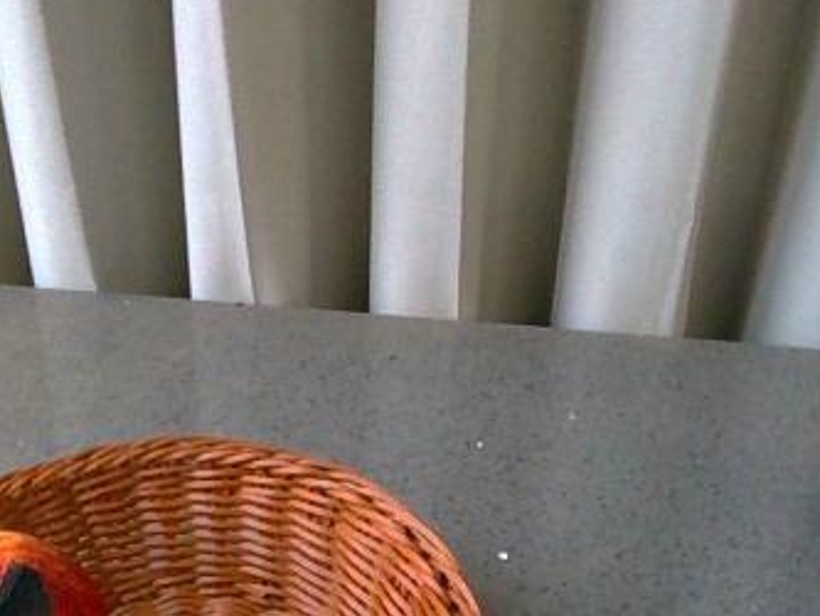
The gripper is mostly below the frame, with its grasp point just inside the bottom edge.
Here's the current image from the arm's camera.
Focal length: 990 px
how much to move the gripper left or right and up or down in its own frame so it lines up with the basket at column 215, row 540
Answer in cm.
Left 6.7 cm, down 20.4 cm.
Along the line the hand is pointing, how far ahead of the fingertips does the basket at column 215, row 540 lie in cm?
26.6 cm.
